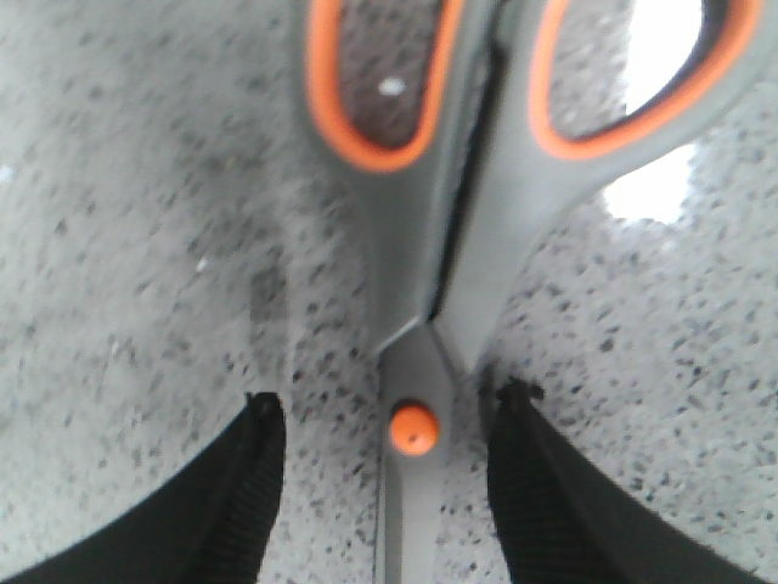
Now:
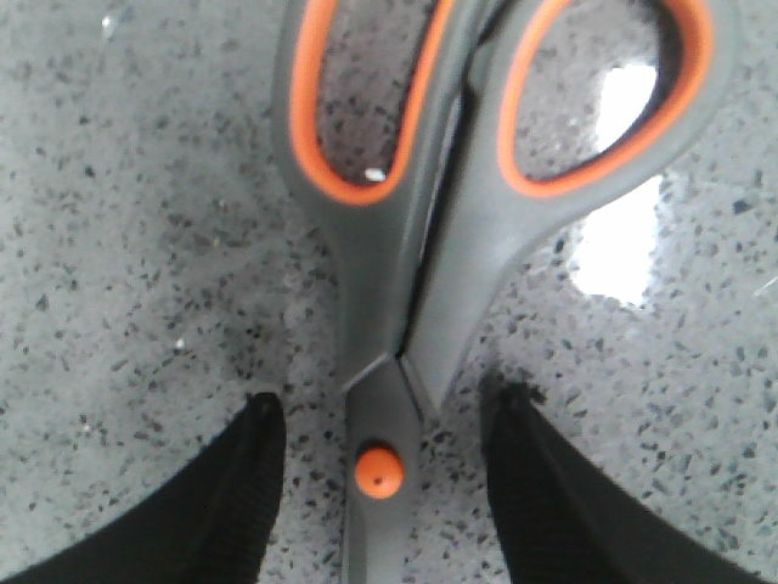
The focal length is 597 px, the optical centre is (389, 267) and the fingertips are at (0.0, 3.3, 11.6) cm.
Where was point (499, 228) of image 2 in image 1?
[532, 192]
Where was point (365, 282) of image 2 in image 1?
[393, 249]
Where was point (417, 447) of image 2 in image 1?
[451, 408]
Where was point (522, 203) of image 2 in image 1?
[556, 166]
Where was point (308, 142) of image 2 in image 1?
[328, 102]
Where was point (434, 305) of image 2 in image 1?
[466, 269]
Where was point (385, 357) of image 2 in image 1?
[418, 320]
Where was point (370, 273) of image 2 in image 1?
[398, 236]
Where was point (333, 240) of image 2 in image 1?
[358, 203]
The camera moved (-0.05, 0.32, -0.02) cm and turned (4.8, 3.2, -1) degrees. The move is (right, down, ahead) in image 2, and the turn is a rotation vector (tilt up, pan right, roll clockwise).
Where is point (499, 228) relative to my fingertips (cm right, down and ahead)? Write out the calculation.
Match in image 1: (532, 192)
Lens distortion: small, but there's too little parallax to triangulate reliably
Depth ≈ 11.5 cm
Right of the camera = (x - centre x) × depth / focal length = (499 - 389) × 11.5 / 597 = 2.1 cm
Down from the camera = (y - centre y) × depth / focal length = (228 - 267) × 11.5 / 597 = -0.8 cm
Offset = (right, down, depth) - fingertips = (2.1, -0.8, 11.5) - (0.0, 3.3, 11.6) = (2.1, -4.1, -0.1) cm
Would the fingertips close on that exact spot? no
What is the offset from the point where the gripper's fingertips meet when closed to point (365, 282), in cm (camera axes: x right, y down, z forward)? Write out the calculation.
Match in image 1: (393, 249)
Lens distortion: small
With the camera's turn undone = (393, 249) rotated by (-4.8, -3.2, 1) degrees = (359, 299)
Shift in y = 299 - 282 = 17 px
Pixels from centre = 299 - 267 = 32 px
Depth = (focal length × move down - pixels from centre × move ahead) / shift = (597 × 0.32 - 32 × (-0.02)) / 17 = (191.04 - (-0.64)) / 17 = 191.68 / 17 = 11.3 cm
Right of the camera = (x - centre x) × depth / focal length = (365 - 389) × 11.3 / 597 = -0.5 cm
Down from the camera = (y - centre y) × depth / focal length = (282 - 267) × 11.3 / 597 = 0.3 cm
Offset = (right, down, depth) - fingertips = (-0.5, 0.3, 11.3) - (0.0, 3.3, 11.6) = (-0.5, -3.0, -0.3) cm
Would the fingertips close on that exact spot? no
